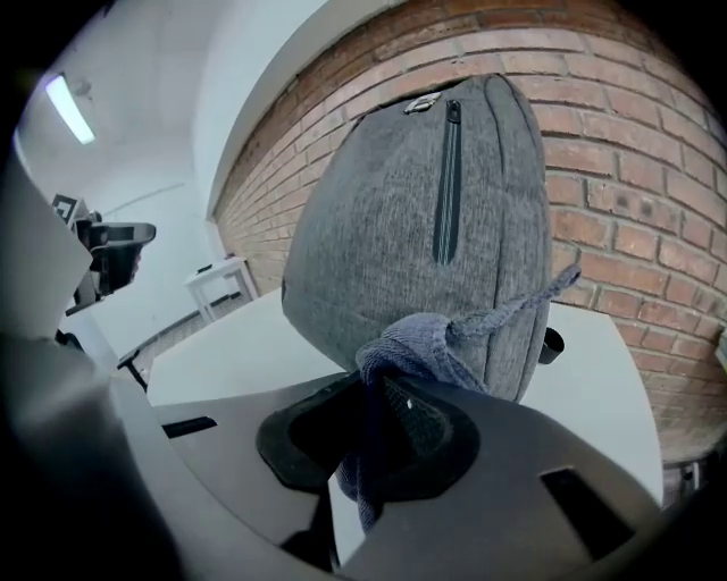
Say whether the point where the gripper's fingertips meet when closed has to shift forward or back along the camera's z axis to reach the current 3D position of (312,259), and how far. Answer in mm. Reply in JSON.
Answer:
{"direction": "forward", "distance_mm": 49}

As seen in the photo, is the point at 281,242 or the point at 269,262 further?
the point at 269,262

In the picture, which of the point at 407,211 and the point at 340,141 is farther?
the point at 340,141

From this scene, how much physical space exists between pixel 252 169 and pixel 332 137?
2.213 feet

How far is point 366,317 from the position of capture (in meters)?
0.121

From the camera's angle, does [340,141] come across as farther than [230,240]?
No

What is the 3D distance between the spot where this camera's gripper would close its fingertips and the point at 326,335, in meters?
0.061

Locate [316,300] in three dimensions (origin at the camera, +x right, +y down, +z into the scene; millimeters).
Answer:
(-51, 11, 156)

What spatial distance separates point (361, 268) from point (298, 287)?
0.093 metres

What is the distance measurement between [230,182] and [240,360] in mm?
1572

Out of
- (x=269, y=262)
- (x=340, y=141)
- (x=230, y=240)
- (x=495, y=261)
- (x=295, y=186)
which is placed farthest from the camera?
(x=230, y=240)

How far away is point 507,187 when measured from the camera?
0.078 m

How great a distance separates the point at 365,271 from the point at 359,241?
0.022 m

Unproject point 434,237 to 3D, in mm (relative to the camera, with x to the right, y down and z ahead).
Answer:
(36, -29, 92)

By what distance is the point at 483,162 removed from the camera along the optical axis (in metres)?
0.084

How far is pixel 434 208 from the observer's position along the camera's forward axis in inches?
3.60

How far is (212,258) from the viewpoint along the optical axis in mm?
2329

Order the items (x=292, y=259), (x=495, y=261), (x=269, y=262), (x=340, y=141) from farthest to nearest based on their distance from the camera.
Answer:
(x=269, y=262) > (x=340, y=141) > (x=292, y=259) > (x=495, y=261)

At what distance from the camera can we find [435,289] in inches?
3.71

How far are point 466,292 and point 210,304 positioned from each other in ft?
12.141

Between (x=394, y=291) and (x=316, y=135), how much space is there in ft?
1.870

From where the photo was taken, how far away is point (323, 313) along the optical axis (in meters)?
0.153

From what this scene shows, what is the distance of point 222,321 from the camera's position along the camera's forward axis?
359mm

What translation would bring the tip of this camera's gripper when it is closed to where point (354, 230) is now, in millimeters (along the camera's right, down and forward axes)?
(-5, -95, 15)

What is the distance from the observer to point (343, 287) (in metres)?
0.132

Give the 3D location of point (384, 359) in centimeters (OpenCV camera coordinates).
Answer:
(0.8, 4.4, 10.2)

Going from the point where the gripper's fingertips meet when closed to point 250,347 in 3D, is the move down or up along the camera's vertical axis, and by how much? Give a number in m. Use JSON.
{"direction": "down", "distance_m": 0.053}
